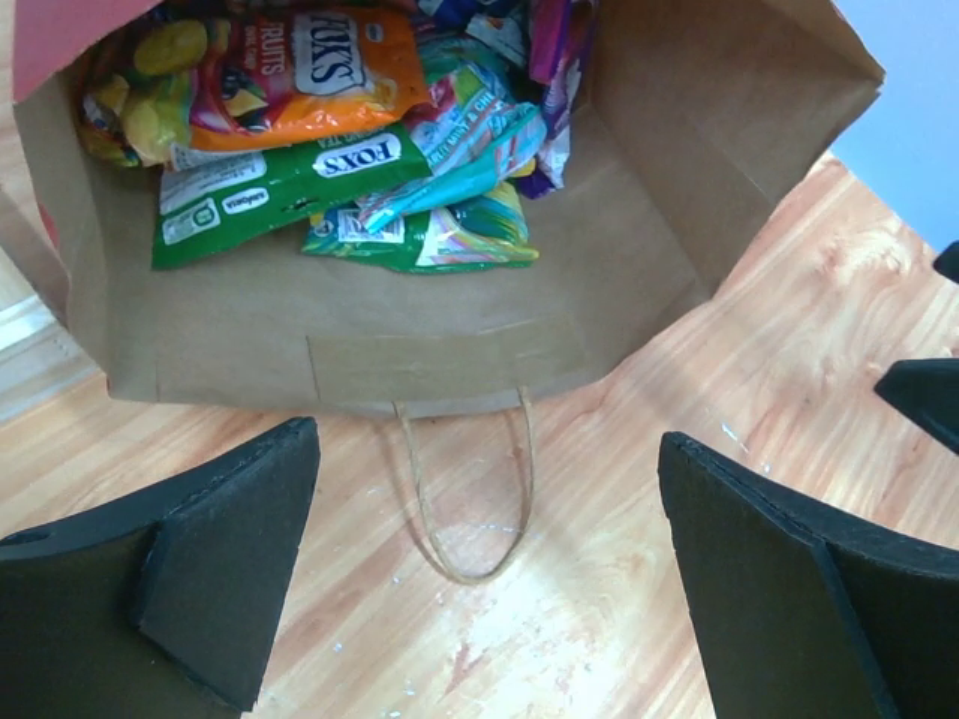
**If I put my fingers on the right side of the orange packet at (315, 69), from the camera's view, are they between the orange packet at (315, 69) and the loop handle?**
yes

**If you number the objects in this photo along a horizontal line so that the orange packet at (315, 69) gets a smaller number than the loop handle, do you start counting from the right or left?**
left

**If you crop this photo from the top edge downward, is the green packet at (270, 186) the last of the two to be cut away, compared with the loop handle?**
no

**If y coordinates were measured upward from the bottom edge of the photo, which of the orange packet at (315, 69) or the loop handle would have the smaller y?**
the loop handle

